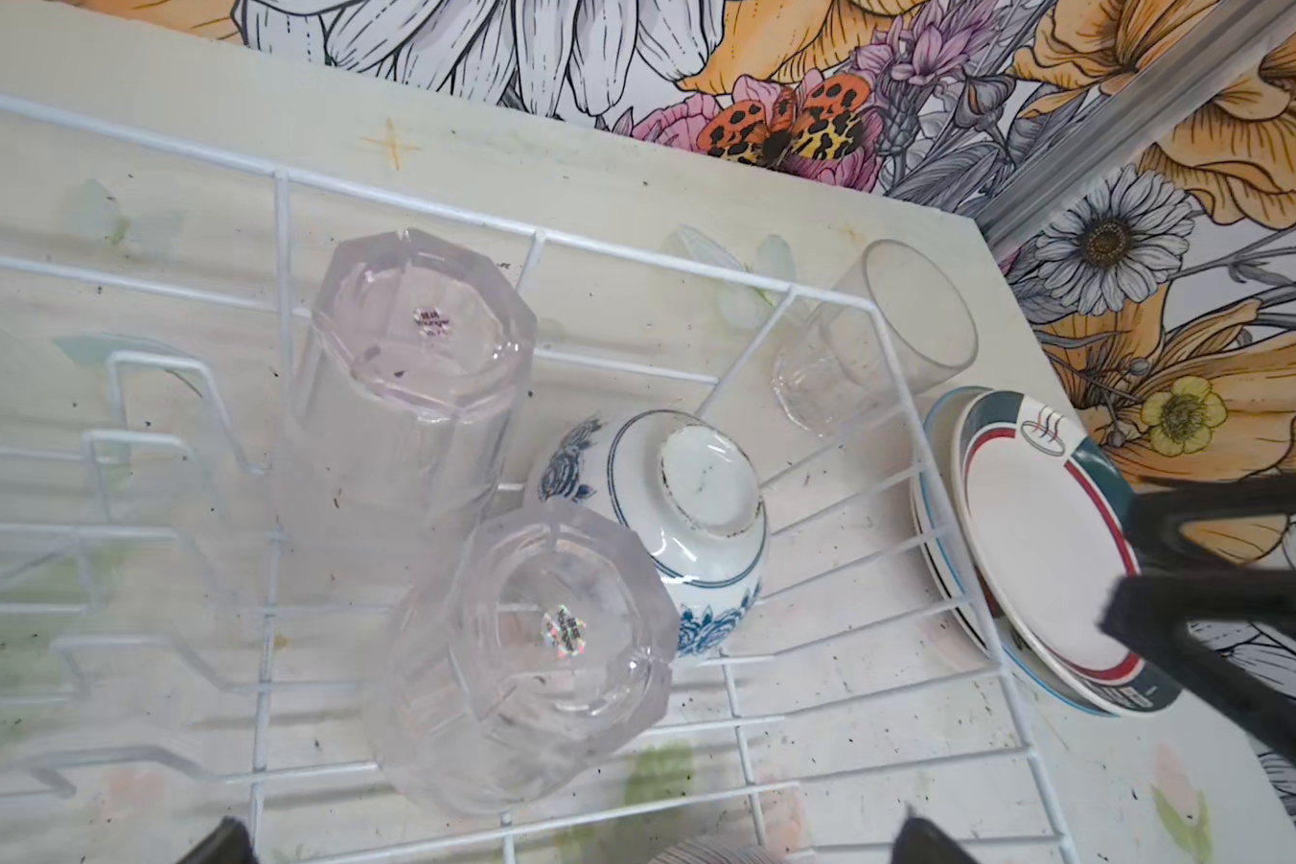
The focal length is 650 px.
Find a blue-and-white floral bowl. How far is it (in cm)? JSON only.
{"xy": [655, 470], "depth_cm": 24.7}
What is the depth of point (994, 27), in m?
0.48
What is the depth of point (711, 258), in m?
0.45
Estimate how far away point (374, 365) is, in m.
0.18
